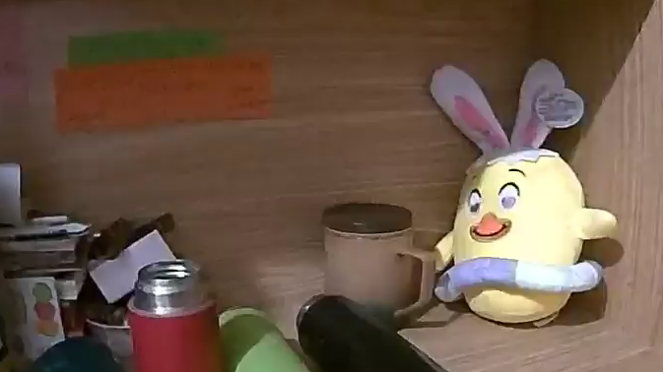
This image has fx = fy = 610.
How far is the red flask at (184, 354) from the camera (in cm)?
41.4
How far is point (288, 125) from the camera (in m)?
0.606
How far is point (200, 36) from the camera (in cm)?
55.8
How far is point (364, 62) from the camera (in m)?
0.605
